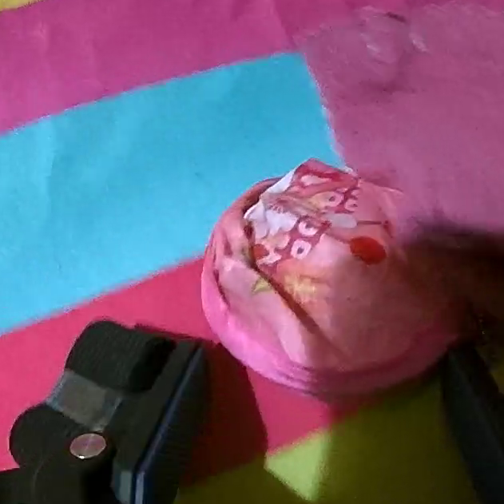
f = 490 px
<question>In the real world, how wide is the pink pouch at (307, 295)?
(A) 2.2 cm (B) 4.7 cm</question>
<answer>(B)</answer>
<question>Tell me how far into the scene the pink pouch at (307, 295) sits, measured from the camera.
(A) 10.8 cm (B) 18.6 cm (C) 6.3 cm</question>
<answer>(A)</answer>
